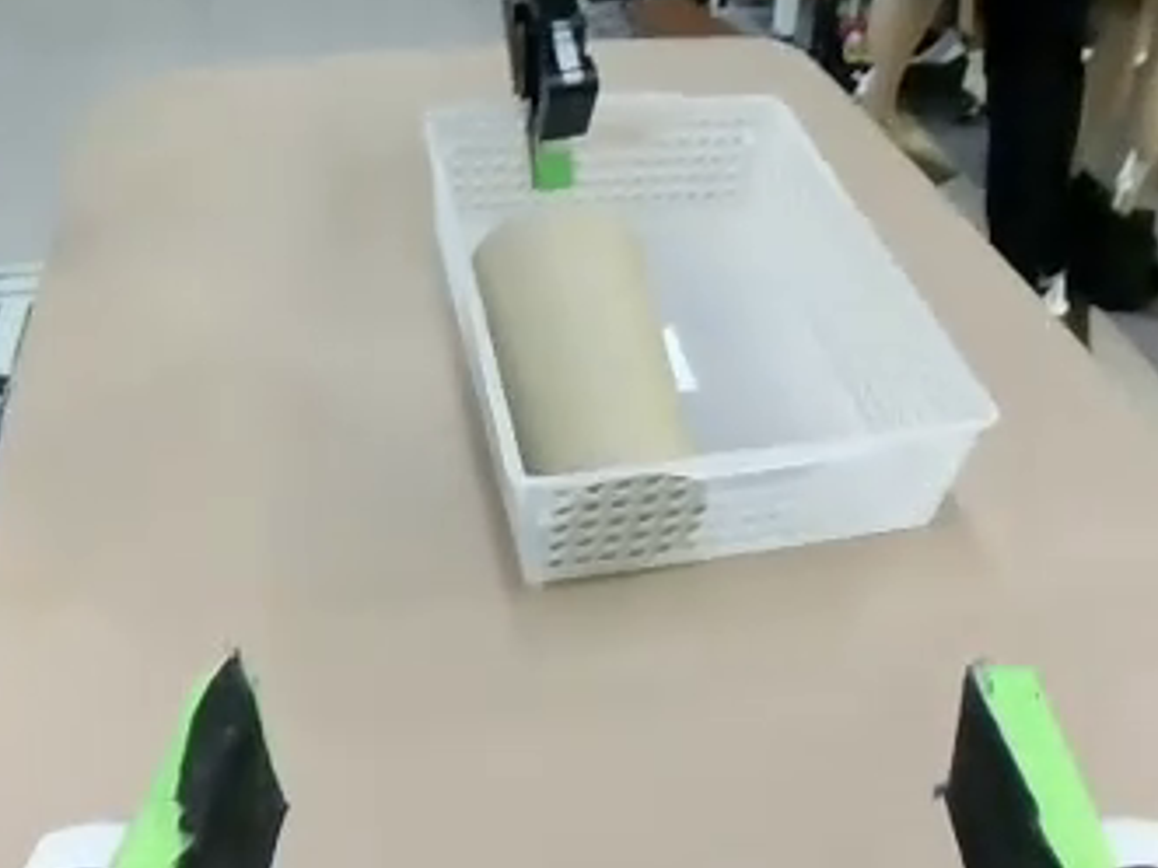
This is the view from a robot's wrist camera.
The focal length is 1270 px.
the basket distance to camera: 73.4 cm
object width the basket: 21.5 cm
